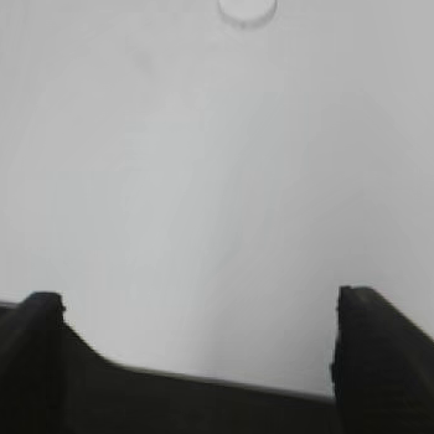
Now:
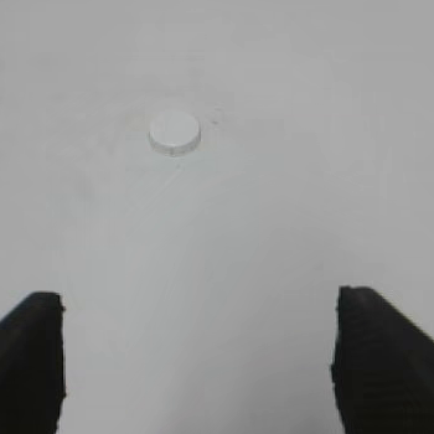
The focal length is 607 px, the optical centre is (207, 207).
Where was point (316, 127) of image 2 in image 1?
[411, 1]
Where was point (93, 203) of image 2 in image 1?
[156, 83]
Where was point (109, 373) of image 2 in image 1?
[169, 266]
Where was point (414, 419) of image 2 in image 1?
on the gripper
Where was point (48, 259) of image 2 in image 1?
[108, 142]
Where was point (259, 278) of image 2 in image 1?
[331, 176]
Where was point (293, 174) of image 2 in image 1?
[378, 58]
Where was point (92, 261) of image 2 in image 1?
[153, 146]
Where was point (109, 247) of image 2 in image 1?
[172, 132]
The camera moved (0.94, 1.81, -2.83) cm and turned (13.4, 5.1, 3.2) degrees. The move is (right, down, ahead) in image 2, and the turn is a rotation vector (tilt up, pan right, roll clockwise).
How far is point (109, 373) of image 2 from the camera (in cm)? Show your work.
Same point in image 1: (169, 266)
Lens distortion: small
With the camera's turn undone = (169, 266) rotated by (-13.4, -5.1, -3.2) degrees = (118, 421)
Shift in y = 421 - 373 = 48 px
Pixels from centre = 421 - 207 = 214 px
Depth = (focal length * move down - pixels from centre * move ahead) / shift = (607 * 1.81 - 214 * (-2.83)) / 48 = (1098.67 - (-605.62)) / 48 = 1704.29 / 48 = 35.5 cm
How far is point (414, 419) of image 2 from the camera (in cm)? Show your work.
Same point in image 1: it moves with the camera, so can't triangulate
Estimated depth: about 8.3 cm
